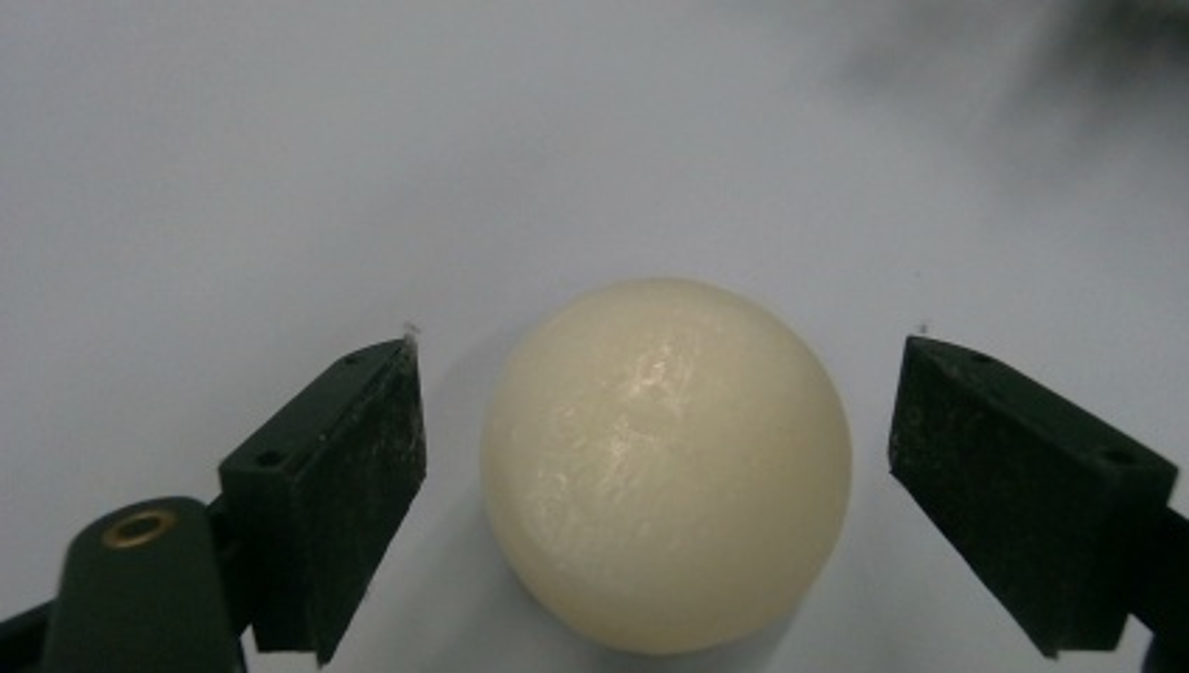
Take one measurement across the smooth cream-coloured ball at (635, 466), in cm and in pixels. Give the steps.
Actual size ≈ 6.2 cm
Edges: (483, 466), (848, 466)
Size in pixels = 848 - 483 = 365 px
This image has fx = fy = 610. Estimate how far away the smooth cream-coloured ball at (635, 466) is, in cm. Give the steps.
Depth = focal length * actual size / size in pixels = 610 * 6.2 / 365 = 10.4 cm
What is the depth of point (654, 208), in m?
0.166
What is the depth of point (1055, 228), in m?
0.164
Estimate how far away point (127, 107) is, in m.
0.183
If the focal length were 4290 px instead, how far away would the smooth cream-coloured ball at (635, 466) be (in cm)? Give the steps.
Depth = focal length * actual size / size in pixels = 4290 * 6.2 / 365 = 72.9 cm
